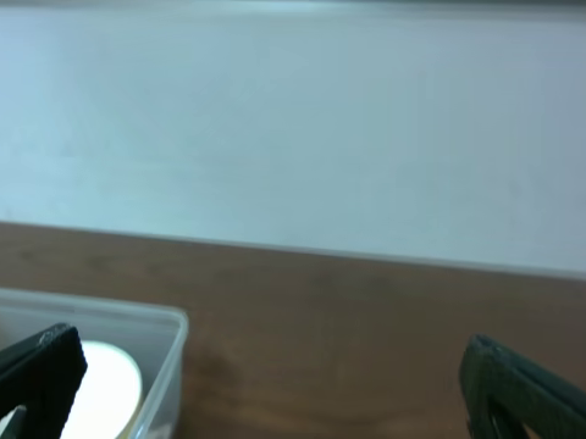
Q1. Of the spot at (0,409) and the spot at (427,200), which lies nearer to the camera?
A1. spot at (0,409)

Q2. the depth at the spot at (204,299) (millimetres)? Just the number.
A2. 507

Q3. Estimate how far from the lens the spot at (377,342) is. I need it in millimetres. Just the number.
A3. 457

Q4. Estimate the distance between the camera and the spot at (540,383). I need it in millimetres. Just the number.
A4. 73

